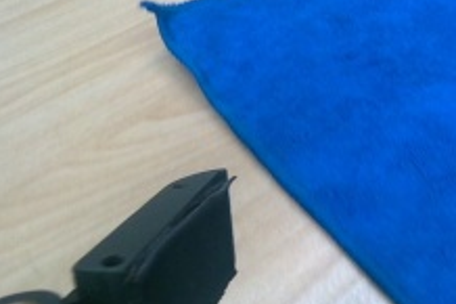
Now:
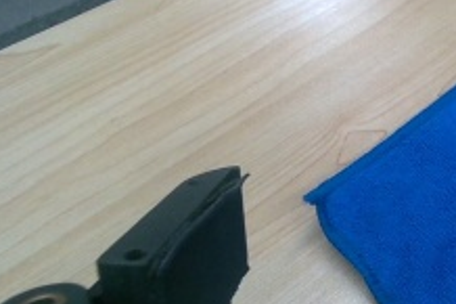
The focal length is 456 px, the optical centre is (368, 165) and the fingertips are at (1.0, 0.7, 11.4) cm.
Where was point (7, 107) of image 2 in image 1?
out of view
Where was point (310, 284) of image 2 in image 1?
[148, 88]
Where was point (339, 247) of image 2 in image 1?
[181, 57]
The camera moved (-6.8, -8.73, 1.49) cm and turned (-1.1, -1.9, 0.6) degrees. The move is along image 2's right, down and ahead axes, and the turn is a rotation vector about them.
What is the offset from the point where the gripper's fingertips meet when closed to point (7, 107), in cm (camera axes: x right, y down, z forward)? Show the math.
In image 1: out of view, so can't triangulate
Depth by eye ~ 23.5 cm
Right of the camera ~ -18.9 cm
Down from the camera ~ -3.0 cm
From the fingertips = (right, down, depth) - fingertips = (-18.9, -3.0, 23.5) - (1.0, 0.7, 11.4) = (-19.9, -3.7, 12.1) cm
Between the fingers? no
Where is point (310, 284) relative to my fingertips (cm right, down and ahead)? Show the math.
In image 1: (148, 88)
Lens distortion: small
Corrected for the turn = (148, 88) rotated by (1.1, 1.9, -0.6) degrees = (165, 82)
Parallax in y = 82 - 284 = -202 px
Pixels from centre = 82 - 165 = -83 px
Depth = (focal length * move down - pixels from centre * move ahead) / parallax = (456 * (-8.73) - (-83) * 1.49) / (-202) = (-3980.88 - (-123.67)) / (-202) = -3857.21 / (-202) = 19.1 cm
Right of the camera = (x - centre x) * depth / focal length = (310 - 368) * 19.1 / 456 = -2.4 cm
Down from the camera = (y - centre y) * depth / focal length = (284 - 165) * 19.1 / 456 = 5.0 cm
From the fingertips = (right, down, depth) - fingertips = (-2.4, 5.0, 19.1) - (1.0, 0.7, 11.4) = (-3.4, 4.3, 7.7) cm
Between the fingers? no
